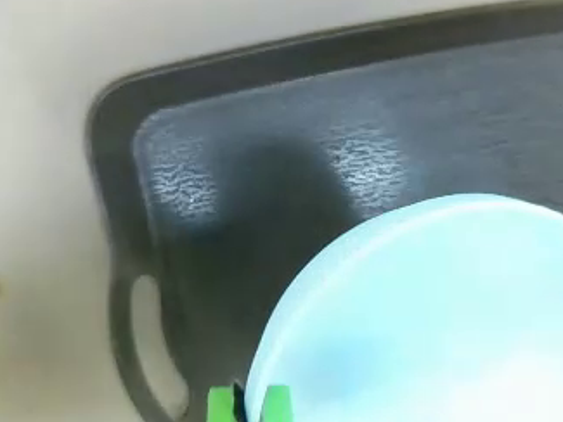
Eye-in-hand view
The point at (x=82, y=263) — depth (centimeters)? 33.8 cm
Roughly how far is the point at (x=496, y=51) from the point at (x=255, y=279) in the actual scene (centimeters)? 18.9 cm
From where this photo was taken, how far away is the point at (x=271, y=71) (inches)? 12.6 in
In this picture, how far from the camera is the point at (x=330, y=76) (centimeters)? 33.2 cm
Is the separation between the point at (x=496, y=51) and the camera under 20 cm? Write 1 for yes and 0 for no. 0
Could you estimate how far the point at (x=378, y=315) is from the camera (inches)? 6.3 in
